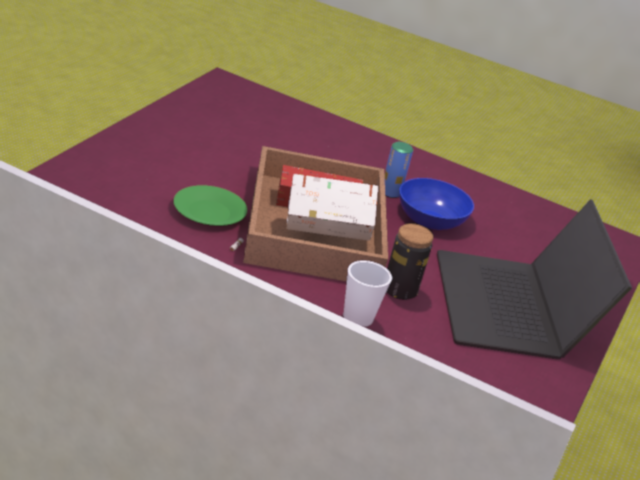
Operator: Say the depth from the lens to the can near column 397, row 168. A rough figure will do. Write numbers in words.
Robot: Two hundred sixty-eight centimetres.
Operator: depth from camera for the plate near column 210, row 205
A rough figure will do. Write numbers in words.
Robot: Two hundred fifty-two centimetres.
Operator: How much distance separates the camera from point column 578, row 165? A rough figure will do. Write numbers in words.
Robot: Four hundred ninety-six centimetres.
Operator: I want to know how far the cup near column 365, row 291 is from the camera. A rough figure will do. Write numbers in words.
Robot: Two hundred nineteen centimetres.
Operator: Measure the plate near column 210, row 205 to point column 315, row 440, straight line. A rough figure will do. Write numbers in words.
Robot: Seventy centimetres.
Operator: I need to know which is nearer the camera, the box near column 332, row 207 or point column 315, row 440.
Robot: Point column 315, row 440.
